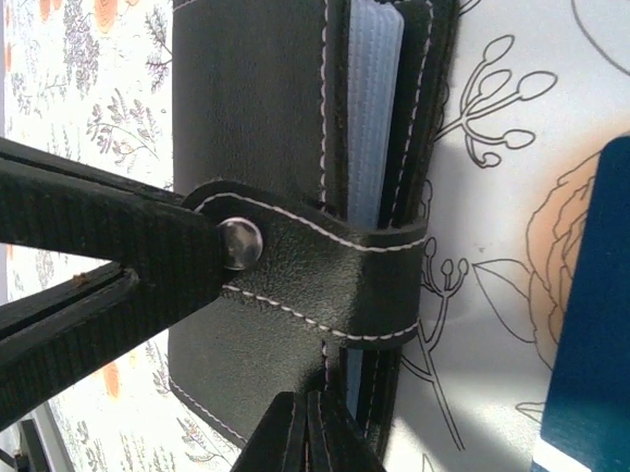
The picture puts point 439,407 at a depth of 9 cm.
The picture puts point 454,89 at a depth of 9 cm.
The picture puts point 110,114 at a depth of 23 cm.
The picture puts point 474,369 at a depth of 8 cm.
